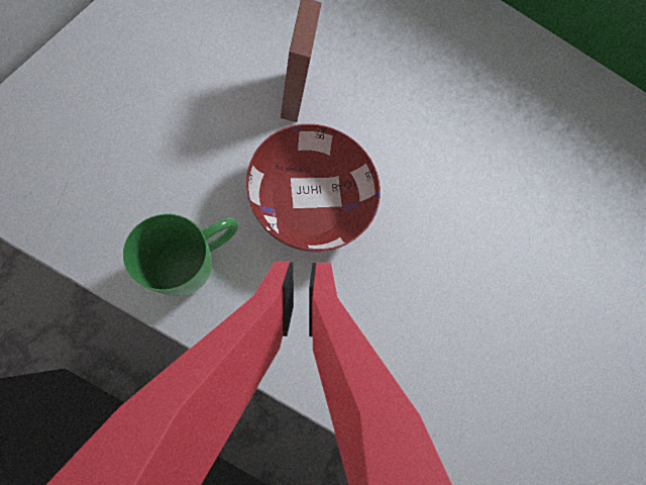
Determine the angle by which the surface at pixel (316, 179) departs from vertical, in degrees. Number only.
90
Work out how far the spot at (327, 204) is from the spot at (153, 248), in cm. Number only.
21.0
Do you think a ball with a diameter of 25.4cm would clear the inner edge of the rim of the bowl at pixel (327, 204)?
no
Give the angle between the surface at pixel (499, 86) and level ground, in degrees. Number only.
0
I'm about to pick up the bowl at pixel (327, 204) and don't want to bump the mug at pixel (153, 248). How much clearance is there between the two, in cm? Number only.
2.0
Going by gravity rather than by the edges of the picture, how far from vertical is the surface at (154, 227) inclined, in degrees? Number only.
1
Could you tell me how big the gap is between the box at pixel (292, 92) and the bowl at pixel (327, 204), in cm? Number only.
3.6
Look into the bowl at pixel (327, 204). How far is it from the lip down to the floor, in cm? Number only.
5.1
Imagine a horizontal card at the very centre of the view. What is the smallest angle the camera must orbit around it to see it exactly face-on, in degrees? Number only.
18
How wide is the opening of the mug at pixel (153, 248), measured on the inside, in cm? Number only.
7.0
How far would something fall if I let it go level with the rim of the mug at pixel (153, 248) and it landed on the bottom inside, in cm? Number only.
8.5
